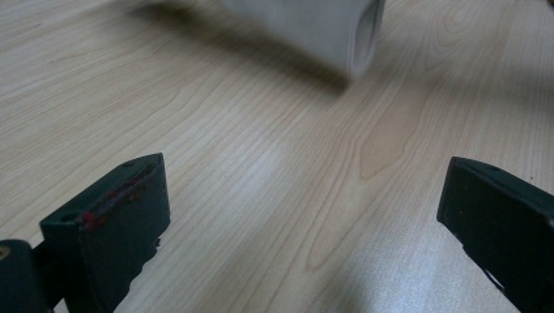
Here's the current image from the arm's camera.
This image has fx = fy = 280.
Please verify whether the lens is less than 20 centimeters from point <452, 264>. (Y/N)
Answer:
Y
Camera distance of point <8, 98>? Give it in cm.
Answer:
17.8
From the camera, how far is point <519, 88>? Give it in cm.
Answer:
21.4
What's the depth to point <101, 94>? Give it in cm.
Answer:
18.5
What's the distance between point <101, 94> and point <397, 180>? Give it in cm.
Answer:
19.2
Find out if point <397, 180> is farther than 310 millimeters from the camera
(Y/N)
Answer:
N
